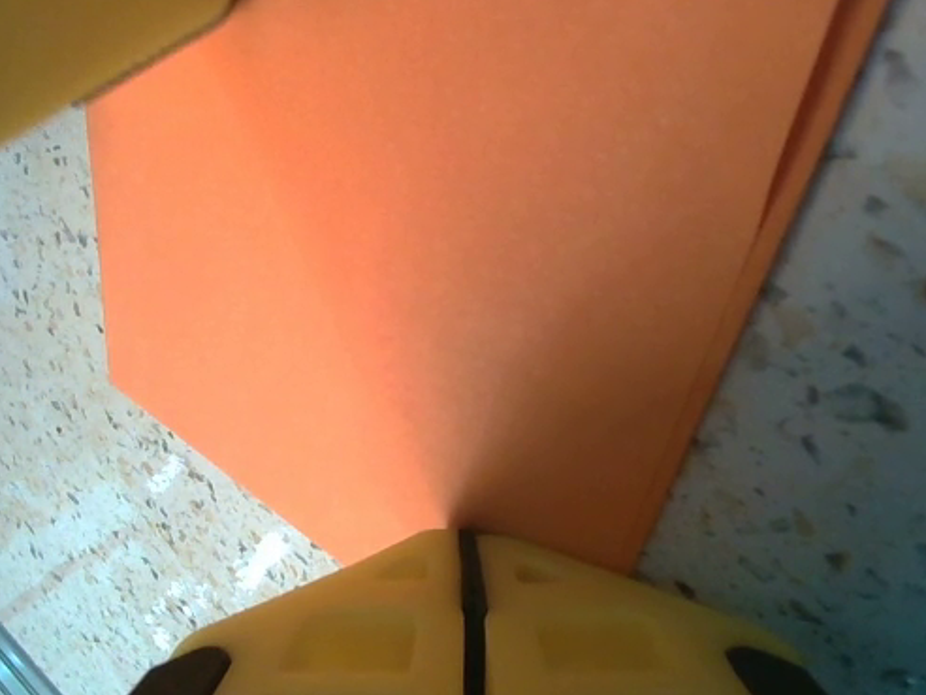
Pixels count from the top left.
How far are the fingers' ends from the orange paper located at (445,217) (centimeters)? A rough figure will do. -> 5 cm
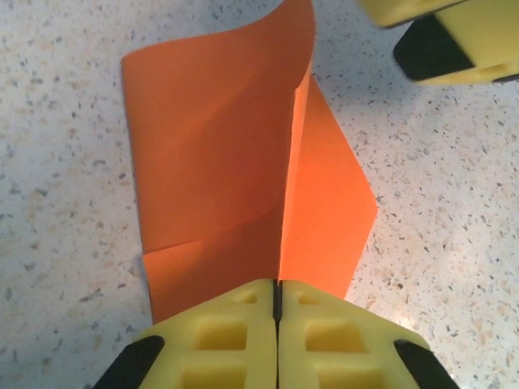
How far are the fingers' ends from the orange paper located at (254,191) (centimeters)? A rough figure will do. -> 6 cm
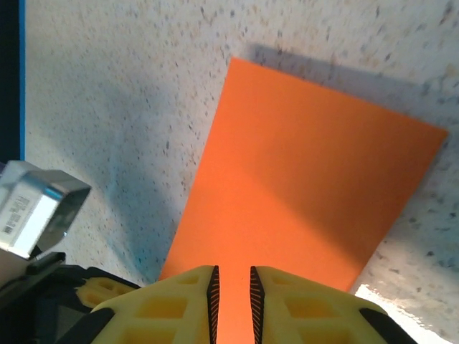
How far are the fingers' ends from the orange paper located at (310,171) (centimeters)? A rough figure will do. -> 5 cm
